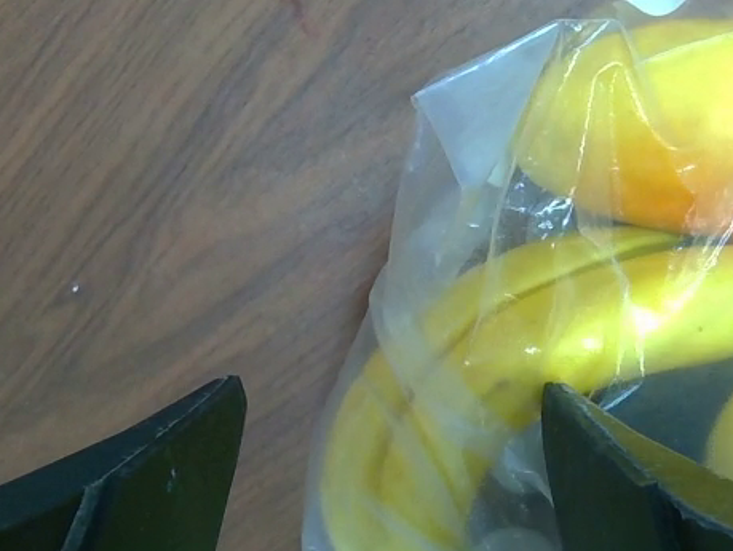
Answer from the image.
- How far is the spot at pixel x=138, y=157 from where the picture was taken?
- 23.1 centimeters
- What's the z-distance of the spot at pixel x=321, y=95 from the camera?
- 21.5 centimeters
- Give the depth of the spot at pixel x=198, y=492 relative to the camera.
- 11.9 centimeters
- Work out how far the spot at pixel x=486, y=374 is from the camera's viewpoint.
- 14.9 centimeters
- Check whether the spot at pixel x=722, y=71 lies at a greater depth than the spot at pixel x=288, y=422. Return a boolean.
- false
- How far is the spot at pixel x=339, y=227 from where the picture was taken?
- 22.2 centimeters
- what is distance between the spot at pixel x=198, y=492 and the spot at pixel x=321, y=95
- 14.1 centimeters
- What distance is there between the spot at pixel x=138, y=157 and the spot at pixel x=722, y=71?
- 18.8 centimeters
